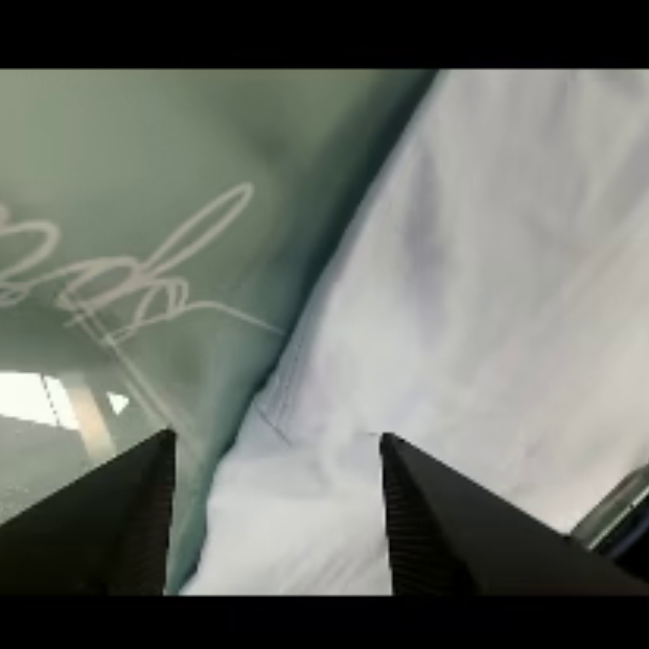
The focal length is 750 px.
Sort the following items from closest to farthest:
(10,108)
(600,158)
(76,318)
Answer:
(10,108), (76,318), (600,158)

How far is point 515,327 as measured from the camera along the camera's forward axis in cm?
31.7

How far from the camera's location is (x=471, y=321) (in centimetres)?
28.6

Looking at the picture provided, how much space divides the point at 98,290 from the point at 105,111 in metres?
0.040

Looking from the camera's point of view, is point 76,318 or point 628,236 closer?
point 76,318

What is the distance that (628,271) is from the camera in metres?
0.357

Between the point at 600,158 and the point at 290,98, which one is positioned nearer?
the point at 290,98

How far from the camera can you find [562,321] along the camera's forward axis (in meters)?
0.347

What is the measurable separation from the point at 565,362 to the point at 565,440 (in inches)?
4.72

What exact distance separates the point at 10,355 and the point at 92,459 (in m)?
0.047

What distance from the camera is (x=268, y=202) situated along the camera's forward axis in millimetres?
174

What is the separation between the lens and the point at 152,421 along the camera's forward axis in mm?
196

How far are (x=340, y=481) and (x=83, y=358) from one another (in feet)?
0.508

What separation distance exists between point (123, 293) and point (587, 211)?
196 millimetres

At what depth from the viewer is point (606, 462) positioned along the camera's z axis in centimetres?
61.3

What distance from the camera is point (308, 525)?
30.6cm

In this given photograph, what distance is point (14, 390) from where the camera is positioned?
0.158 metres

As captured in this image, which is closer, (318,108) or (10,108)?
(10,108)

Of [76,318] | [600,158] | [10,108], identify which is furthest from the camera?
[600,158]

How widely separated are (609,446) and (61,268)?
20.47 inches

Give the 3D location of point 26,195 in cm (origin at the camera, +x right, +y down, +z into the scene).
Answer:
(-5.3, -2.3, 13.3)

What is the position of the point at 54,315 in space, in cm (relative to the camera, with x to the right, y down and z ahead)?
(-5.5, -0.2, 15.3)

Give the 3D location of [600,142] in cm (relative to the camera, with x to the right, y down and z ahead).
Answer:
(9.4, -6.2, 26.2)
